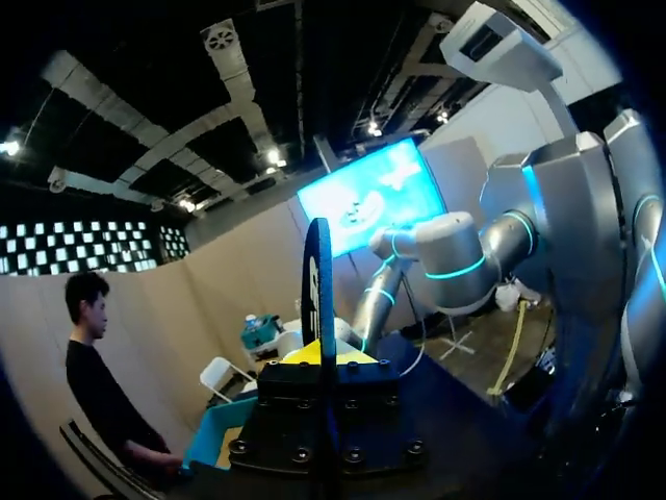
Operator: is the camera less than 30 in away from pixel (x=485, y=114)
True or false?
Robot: false
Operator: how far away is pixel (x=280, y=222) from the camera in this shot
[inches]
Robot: 91.5 in
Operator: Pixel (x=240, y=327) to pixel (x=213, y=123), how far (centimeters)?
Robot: 449.9 cm
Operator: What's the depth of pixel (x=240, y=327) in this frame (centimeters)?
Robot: 248.1 cm
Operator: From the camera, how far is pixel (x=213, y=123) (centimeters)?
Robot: 390.5 cm
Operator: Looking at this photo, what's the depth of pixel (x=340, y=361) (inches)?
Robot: 3.6 in
